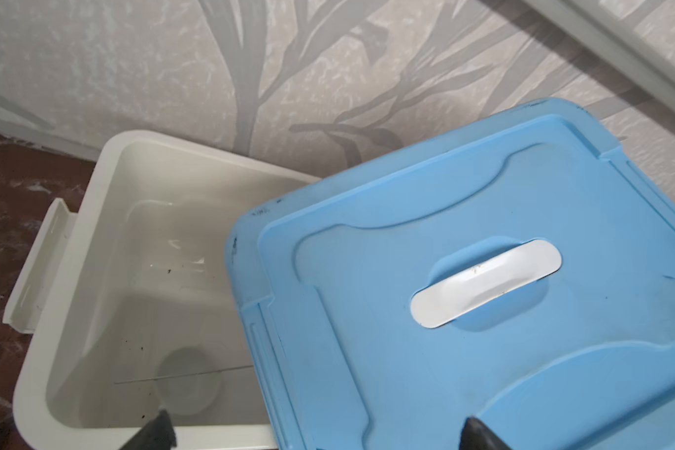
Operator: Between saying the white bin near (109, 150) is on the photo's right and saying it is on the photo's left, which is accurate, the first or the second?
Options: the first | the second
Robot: the second
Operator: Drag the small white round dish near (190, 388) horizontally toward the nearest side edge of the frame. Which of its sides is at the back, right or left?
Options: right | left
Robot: right
